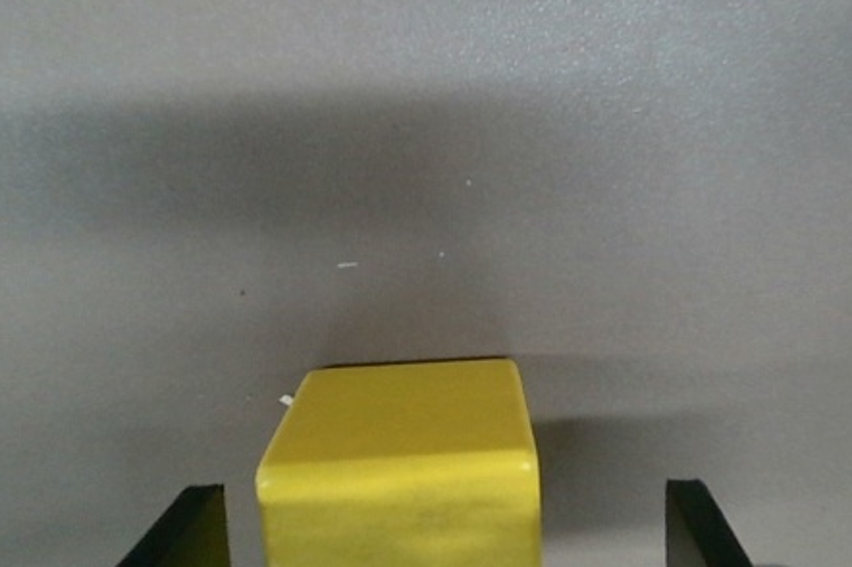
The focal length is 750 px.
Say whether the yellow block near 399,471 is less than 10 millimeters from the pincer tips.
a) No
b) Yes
a
